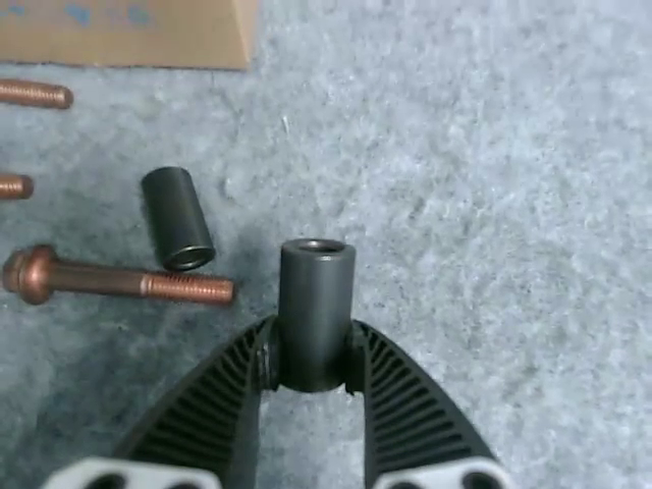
How far from the camera would you say the spot at 173,334 is? Reply in plain English.
=> The distance between the camera and the spot at 173,334 comes out to 15.5 centimetres.
How far from the camera would you say the black cylindrical metal sleeve near 315,295 is? Reply in plain English.
=> The distance between the camera and the black cylindrical metal sleeve near 315,295 comes out to 11.2 centimetres.
How far from the camera would you say the spot at 404,458 is? Reply in plain English.
=> The distance between the camera and the spot at 404,458 comes out to 8.1 centimetres.
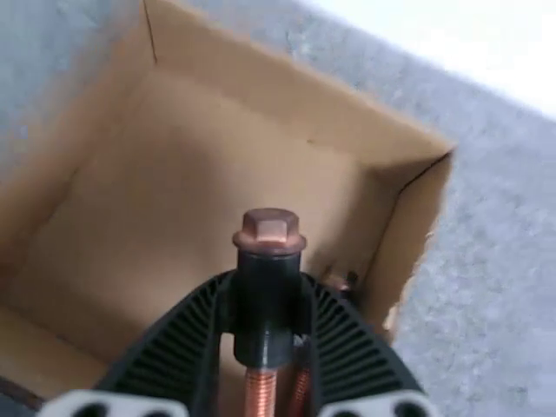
How far from the camera would you say the box near 287,104 is? Reply in plain English.
=> The distance between the camera and the box near 287,104 comes out to 18.6 centimetres.
How far from the camera would you say the spot at 285,340 is? Reply in plain English.
=> The distance between the camera and the spot at 285,340 comes out to 11.1 centimetres.
How far from the camera would you say the sleeve near 262,326 is? Reply in plain English.
=> The distance between the camera and the sleeve near 262,326 comes out to 10.8 centimetres.
